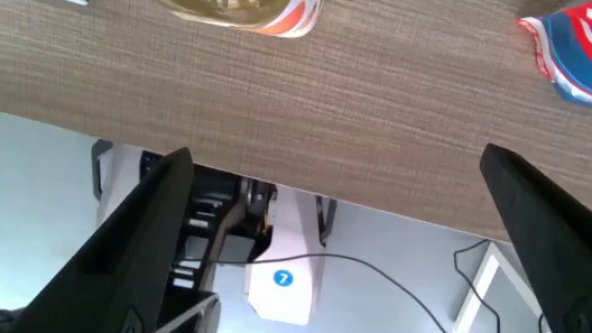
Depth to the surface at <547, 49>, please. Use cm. It's about 20.9 centimetres away.
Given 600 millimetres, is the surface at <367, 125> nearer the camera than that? Yes.
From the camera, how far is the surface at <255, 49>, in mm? It's roughly 252 millimetres from the lens.
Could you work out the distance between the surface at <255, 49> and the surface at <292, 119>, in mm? The distance is about 53 millimetres.
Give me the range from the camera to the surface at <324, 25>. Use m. 0.245 metres, roughly.
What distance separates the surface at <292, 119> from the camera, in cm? Roughly 26.2 centimetres.
